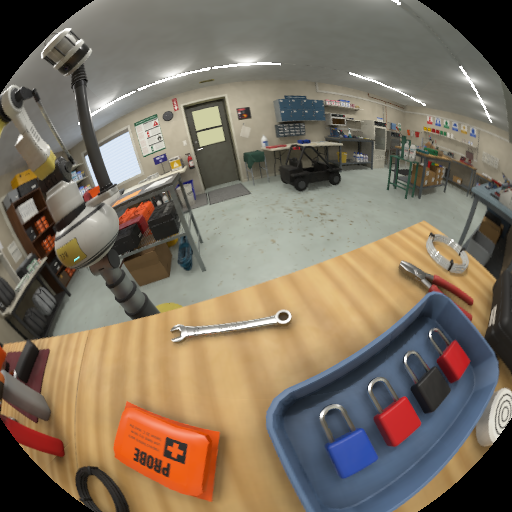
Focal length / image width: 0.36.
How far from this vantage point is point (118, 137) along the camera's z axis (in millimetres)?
2572

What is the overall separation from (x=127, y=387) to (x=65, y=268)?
4.098 meters

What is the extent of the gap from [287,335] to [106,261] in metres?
0.787

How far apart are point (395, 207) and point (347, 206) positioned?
0.875 m

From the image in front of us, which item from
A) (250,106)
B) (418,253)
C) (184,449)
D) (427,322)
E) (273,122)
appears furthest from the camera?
(273,122)

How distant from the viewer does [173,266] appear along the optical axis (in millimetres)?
1923

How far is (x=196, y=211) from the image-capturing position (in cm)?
311.1

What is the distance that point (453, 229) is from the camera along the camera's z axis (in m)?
1.576

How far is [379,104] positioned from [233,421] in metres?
7.164

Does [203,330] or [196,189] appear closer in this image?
[203,330]

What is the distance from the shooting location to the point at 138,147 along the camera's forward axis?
288.1 cm

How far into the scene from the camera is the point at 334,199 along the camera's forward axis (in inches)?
104.23

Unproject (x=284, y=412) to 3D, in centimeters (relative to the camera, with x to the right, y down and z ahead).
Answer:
(2.8, 15.5, 13.3)

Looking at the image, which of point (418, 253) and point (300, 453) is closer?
point (300, 453)

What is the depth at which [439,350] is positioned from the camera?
11.7 cm

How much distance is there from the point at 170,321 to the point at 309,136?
16.225ft

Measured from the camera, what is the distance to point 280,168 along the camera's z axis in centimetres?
317.2

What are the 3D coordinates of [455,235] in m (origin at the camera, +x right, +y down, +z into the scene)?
(2.874, -0.295, 1.474)

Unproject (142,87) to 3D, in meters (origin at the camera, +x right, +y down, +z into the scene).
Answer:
(-1.716, -2.548, 1.512)

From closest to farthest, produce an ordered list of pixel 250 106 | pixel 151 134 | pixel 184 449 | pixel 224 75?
pixel 184 449, pixel 224 75, pixel 151 134, pixel 250 106

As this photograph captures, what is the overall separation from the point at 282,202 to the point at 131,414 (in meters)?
2.917

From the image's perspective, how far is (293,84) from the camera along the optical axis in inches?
113.39

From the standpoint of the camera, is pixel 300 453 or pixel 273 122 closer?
pixel 300 453
